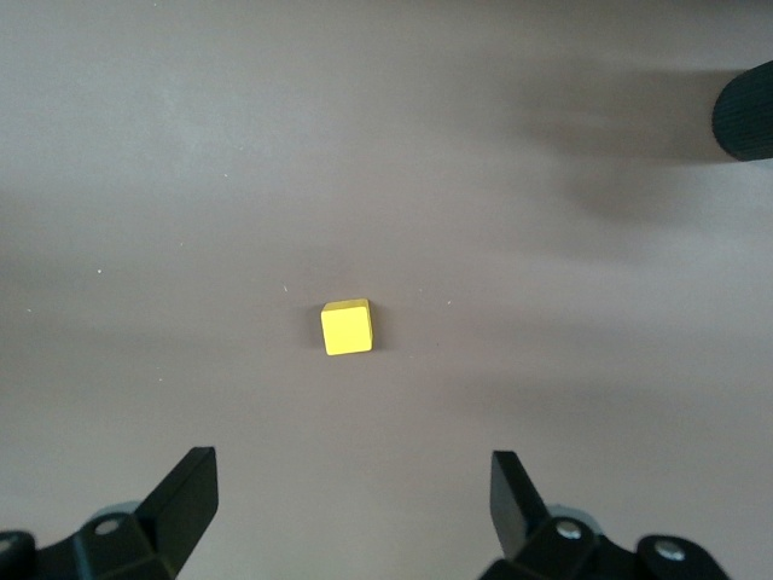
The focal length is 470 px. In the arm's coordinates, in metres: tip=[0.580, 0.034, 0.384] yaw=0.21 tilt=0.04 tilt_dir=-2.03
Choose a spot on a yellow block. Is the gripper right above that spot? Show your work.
Yellow block: at (347, 329)
Going straight down, the gripper lands at: (385, 294)
Offset right in the image ≈ -0.041 m
Offset up in the image ≈ -0.031 m
Image right, in the arm's axes = (cos(yaw), sin(yaw)) = (cos(0.21), sin(0.21)) = (0.978, 0.208)
Image up, in the arm's axes = (-sin(yaw), cos(yaw)) = (-0.208, 0.978)
Move = offset right · image right + offset up · image up = -0.041 · (0.978, 0.208) + (-0.031) · (-0.208, 0.978) = (-0.034, -0.039) m
Target = tip + move = (0.580, 0.034) + (-0.034, -0.039) = (0.546, -0.005) m
Distance to move = √((-0.034)² + (-0.039)²) = 0.052 m
Lined up (within 0.02 m)? 0.052 ≥ 0.02, so no
